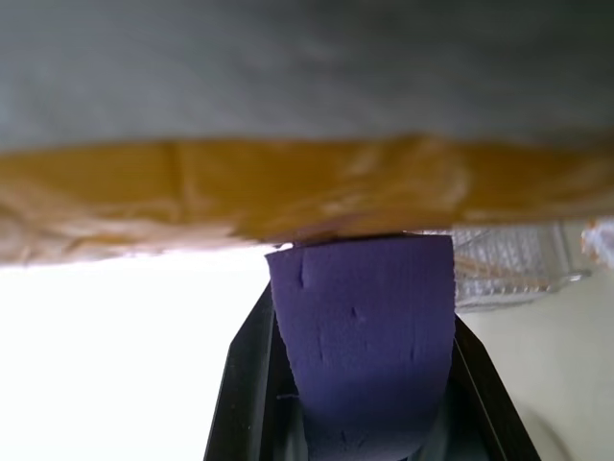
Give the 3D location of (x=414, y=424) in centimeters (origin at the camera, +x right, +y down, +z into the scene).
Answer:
(1.8, 3.0, 6.0)

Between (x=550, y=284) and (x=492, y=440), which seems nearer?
(x=492, y=440)

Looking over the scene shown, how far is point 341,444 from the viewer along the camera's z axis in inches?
2.46

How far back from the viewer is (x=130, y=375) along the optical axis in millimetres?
488

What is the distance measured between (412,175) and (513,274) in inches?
13.82

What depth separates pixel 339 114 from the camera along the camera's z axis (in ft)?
0.150

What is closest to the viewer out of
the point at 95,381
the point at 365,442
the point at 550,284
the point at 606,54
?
the point at 606,54

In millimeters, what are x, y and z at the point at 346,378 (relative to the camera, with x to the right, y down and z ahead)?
(6, 22, 57)

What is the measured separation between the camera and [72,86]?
0.147 feet

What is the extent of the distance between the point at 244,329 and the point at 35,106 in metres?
0.042

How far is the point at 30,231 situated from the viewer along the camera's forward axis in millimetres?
71

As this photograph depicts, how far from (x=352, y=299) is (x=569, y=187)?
0.034 meters

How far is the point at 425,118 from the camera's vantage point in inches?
1.79

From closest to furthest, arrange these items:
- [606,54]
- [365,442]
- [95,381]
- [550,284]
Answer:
[606,54]
[365,442]
[550,284]
[95,381]

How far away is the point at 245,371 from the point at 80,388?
533 millimetres

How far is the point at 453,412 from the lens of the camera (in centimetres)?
5.9

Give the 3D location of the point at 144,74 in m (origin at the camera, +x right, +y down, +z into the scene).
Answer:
(-0.019, -0.019, 0.044)

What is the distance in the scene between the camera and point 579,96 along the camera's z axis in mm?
43

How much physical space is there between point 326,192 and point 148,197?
0.084 ft

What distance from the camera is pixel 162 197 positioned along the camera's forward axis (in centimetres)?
5.5

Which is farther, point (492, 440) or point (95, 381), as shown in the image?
point (95, 381)
